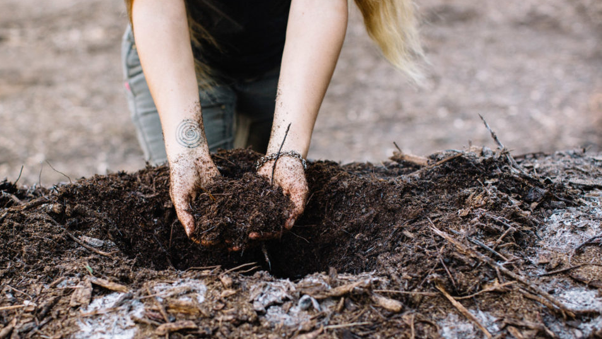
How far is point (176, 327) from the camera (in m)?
0.750
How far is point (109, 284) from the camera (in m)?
0.796
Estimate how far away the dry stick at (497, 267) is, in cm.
79.0
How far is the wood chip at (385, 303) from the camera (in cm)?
77.3
